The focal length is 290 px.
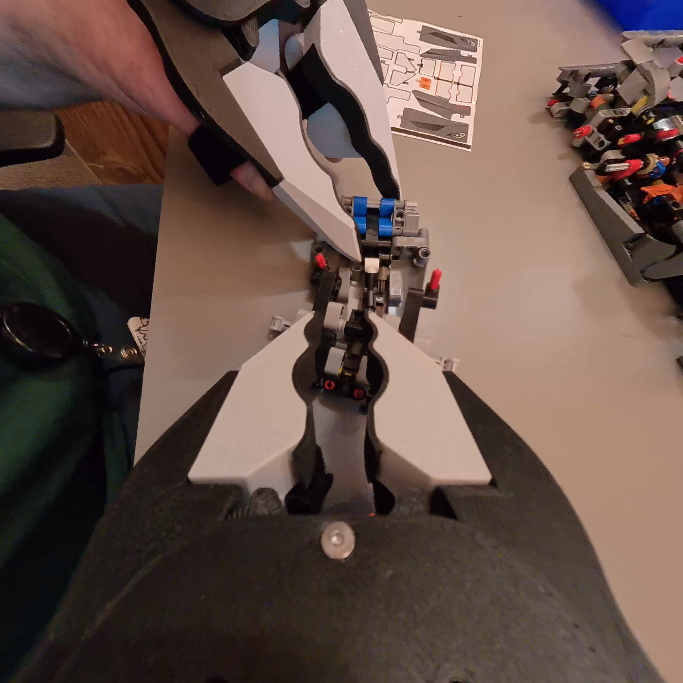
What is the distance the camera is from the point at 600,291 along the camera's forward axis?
0.649 ft

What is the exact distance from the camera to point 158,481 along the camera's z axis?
6.2 centimetres

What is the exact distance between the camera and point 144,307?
232 mm

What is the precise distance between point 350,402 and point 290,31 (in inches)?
7.53

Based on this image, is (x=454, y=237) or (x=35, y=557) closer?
(x=35, y=557)

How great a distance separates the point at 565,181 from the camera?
23.0 centimetres

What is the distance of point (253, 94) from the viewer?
0.390 ft

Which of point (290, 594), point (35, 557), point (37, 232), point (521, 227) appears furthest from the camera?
point (37, 232)

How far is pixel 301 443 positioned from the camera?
0.231 ft

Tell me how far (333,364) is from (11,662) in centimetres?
21.1

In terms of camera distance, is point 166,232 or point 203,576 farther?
point 166,232

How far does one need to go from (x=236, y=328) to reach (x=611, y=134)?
309mm

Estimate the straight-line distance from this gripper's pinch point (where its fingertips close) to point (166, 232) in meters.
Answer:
0.133

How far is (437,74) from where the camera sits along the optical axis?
0.861 feet

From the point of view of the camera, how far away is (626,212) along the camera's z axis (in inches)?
8.12

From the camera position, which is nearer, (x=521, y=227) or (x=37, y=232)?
(x=521, y=227)

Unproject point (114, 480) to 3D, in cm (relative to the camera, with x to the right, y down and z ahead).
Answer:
(-14.6, 9.0, 18.4)

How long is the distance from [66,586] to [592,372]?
329 mm

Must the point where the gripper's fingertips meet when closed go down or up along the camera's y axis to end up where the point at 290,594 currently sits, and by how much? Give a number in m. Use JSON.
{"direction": "down", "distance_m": 0.053}

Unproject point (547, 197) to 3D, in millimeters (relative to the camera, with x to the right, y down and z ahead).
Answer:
(161, -112, 223)

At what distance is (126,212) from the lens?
275mm

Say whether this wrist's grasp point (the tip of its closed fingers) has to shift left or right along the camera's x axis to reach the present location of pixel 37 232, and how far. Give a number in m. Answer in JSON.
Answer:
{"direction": "left", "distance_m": 0.254}

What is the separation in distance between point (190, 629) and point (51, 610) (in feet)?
0.662

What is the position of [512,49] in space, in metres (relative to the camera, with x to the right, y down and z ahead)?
(0.169, -0.288, 0.283)

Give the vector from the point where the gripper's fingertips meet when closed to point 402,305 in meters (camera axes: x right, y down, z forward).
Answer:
(0.038, -0.008, 0.028)

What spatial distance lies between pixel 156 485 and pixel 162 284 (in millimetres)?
149

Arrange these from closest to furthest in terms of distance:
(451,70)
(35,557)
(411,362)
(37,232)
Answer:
(411,362) < (35,557) < (37,232) < (451,70)
